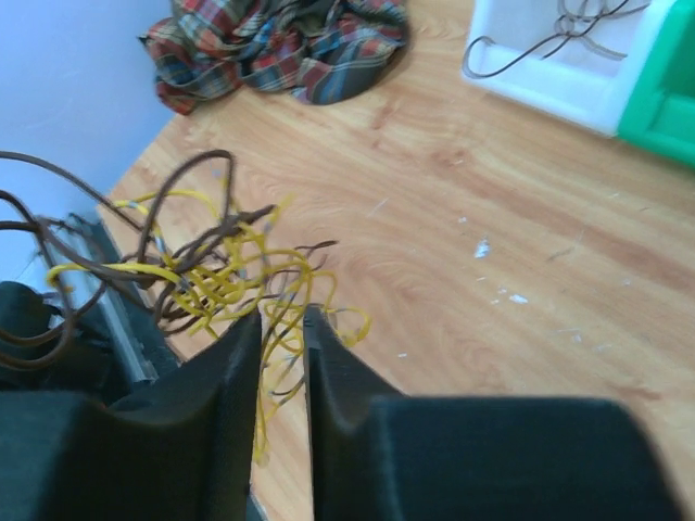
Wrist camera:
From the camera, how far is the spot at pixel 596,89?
11 in

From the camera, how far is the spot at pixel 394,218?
14 in

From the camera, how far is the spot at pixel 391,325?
13 in

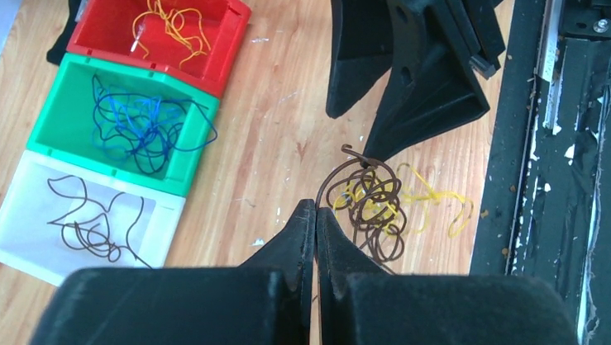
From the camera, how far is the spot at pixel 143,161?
18 in

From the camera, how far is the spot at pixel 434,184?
15 in

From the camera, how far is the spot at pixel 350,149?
16 in

